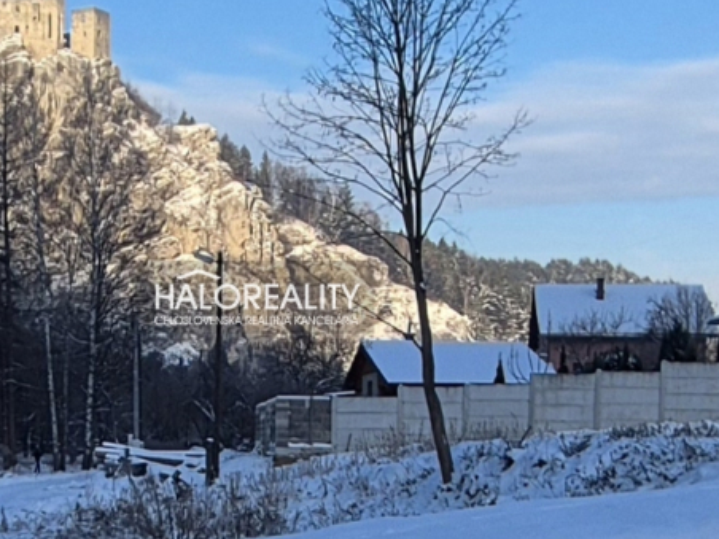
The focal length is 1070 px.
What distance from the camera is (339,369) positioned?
2619 inches

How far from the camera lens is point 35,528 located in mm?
12600

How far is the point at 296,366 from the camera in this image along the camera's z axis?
63.6 metres

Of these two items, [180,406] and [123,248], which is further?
[180,406]

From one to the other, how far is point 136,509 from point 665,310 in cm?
4744

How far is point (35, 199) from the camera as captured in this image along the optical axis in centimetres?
3872

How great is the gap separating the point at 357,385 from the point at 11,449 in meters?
18.1

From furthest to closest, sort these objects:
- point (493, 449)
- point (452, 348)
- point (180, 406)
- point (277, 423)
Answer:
1. point (180, 406)
2. point (452, 348)
3. point (277, 423)
4. point (493, 449)

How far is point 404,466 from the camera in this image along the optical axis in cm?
1796

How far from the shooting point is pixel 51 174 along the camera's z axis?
40586 millimetres

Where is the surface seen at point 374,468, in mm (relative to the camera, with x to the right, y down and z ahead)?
(259, 3469, 18612)

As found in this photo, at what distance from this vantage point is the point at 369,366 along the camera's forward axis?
49.3 meters

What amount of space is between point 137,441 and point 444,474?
1013 inches

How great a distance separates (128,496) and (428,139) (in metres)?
6.71

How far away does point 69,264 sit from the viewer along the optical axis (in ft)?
130

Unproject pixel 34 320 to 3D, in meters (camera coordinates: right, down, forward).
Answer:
(-12.84, 2.00, 41.13)

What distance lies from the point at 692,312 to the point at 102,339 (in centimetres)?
3286

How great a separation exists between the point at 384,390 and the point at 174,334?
47.9 feet

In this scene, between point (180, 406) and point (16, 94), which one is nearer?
point (16, 94)

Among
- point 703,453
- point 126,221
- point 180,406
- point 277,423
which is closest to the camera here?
point 703,453

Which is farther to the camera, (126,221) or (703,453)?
(126,221)

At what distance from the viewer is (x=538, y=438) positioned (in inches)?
722

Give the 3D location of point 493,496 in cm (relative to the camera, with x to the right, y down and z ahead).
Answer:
(174, 297, 1405)
